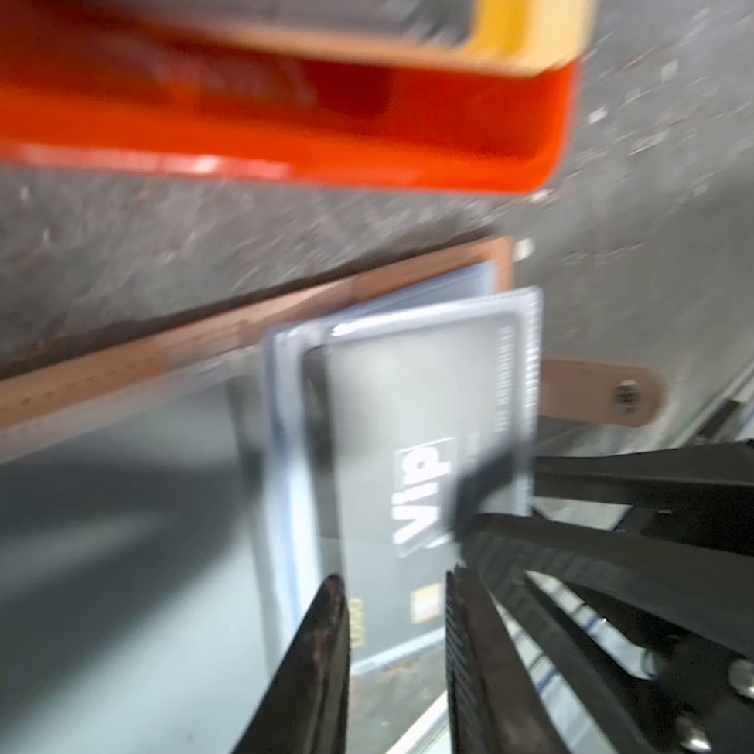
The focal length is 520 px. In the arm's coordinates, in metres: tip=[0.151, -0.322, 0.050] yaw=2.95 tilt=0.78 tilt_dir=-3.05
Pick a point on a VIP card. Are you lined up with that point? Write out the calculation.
VIP card: at (414, 437)
Going straight down, the gripper lands at: (295, 525)
Gap right in the image: about 0.029 m
Gap up in the image: about 0.014 m
Image right, in the arm's axes = (cos(yaw), sin(yaw)) = (cos(2.95), sin(2.95)) = (-0.982, 0.190)
Image up, in the arm's axes = (-sin(yaw), cos(yaw)) = (-0.190, -0.982)
Move = gap right * image right + gap up * image up = 0.029 * (-0.982, 0.190) + 0.014 * (-0.190, -0.982) = (-0.031, -0.008) m
New position = tip + move = (0.151, -0.322) + (-0.031, -0.008) = (0.120, -0.330) m
Distance to move = sqrt((-0.031)^2 + (-0.008)^2) = 0.032 m
Lined up (within 0.02 m)? 0.032 >= 0.02, so no
